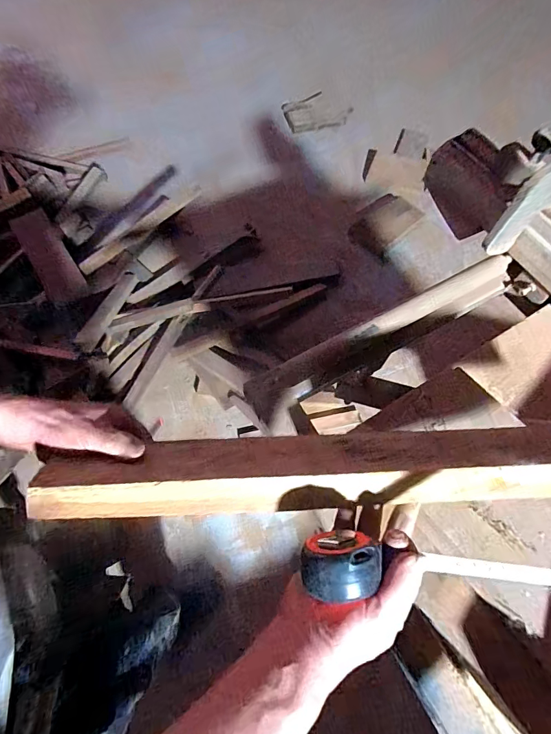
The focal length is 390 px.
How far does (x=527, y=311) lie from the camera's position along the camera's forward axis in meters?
0.683

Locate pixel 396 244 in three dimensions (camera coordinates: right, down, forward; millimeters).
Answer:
(526, -536, 1653)

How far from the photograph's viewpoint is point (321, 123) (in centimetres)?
211.6

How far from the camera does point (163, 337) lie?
1.396 metres

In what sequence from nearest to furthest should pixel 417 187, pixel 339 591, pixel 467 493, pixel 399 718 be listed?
pixel 339 591, pixel 467 493, pixel 399 718, pixel 417 187

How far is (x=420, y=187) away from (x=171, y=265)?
1.179m

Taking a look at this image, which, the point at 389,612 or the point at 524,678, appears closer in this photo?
the point at 389,612

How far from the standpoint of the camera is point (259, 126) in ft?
6.342

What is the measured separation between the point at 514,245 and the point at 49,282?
4.401 ft

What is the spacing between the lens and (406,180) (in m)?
1.779

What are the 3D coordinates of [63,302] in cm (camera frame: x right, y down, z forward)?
(-70.9, -21.9, 128.9)

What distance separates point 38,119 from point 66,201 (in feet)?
2.569

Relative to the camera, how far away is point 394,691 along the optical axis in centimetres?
127.6

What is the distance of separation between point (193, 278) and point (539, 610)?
4.623 ft

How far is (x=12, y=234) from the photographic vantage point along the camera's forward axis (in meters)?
1.329

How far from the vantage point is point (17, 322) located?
1.281 meters

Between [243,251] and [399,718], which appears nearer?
[399,718]

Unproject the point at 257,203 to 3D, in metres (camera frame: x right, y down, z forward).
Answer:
(-0.082, -0.734, 1.692)

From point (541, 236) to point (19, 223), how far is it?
1.540 metres

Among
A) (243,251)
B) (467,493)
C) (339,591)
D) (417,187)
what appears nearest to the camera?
(339,591)

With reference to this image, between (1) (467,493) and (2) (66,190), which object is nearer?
(1) (467,493)

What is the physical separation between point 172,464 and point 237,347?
1.081m

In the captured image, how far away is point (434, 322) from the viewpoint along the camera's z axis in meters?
0.662
